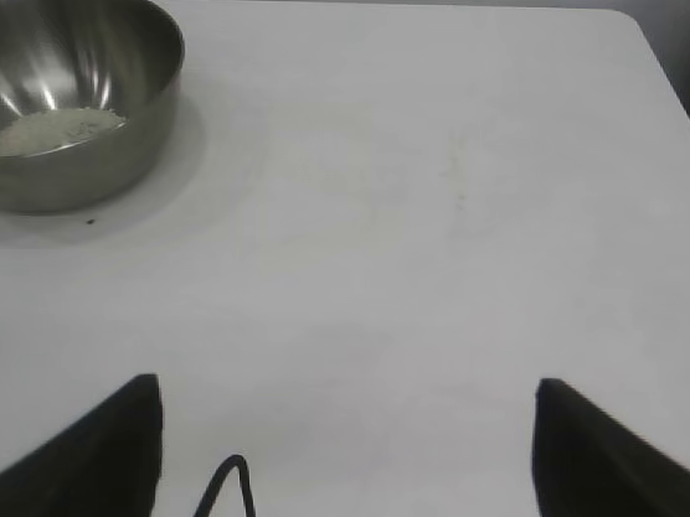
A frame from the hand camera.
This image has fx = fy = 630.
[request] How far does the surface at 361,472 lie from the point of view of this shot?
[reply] 34.2 centimetres
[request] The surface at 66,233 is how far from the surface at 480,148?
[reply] 32.3 centimetres
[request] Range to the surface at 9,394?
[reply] 37.3 centimetres
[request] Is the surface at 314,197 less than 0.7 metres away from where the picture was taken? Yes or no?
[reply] yes
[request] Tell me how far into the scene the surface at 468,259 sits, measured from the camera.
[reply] 43.9 centimetres
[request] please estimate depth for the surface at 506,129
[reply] 53.3 centimetres
